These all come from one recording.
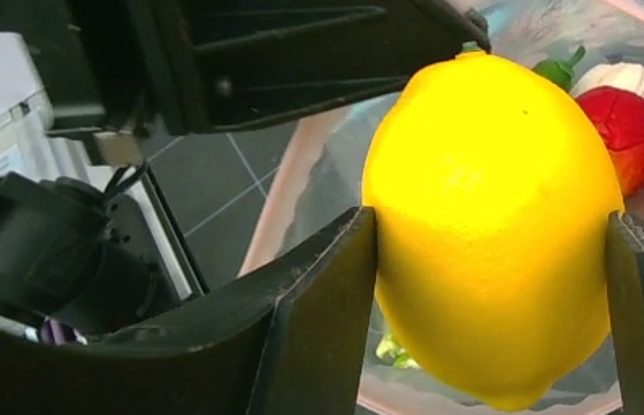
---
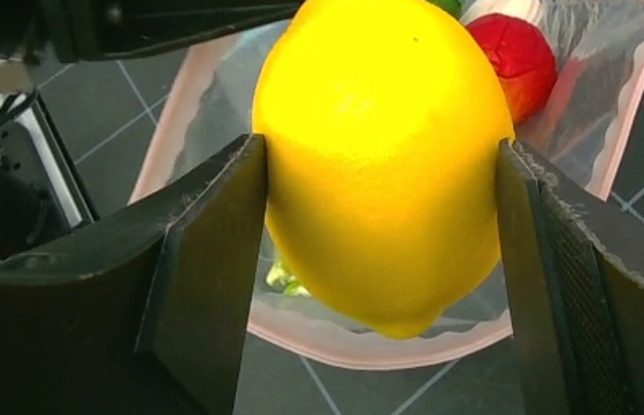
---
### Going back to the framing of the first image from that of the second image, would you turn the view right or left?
left

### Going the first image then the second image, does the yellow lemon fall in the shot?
no

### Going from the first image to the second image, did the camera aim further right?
yes

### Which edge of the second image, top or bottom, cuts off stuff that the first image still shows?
top

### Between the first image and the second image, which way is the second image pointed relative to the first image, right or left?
right

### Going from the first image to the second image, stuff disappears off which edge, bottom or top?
top

